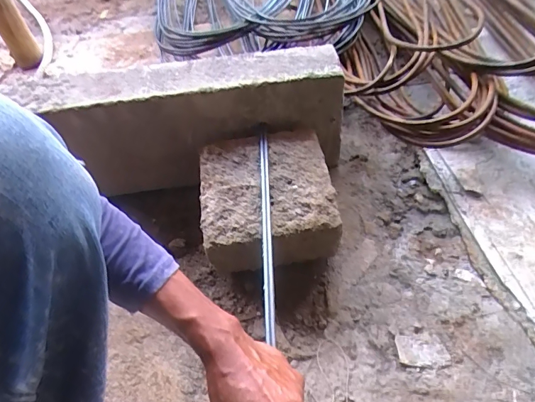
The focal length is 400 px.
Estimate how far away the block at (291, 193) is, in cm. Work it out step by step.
Endpoints: (200, 219), (341, 219)
Actual span ≈ 22.6 cm
Span in the image = 341 − 200 = 141 px
Distance from the camera = focal length × actual span / span in the image = 400 × 22.6 / 141 = 64.1 cm
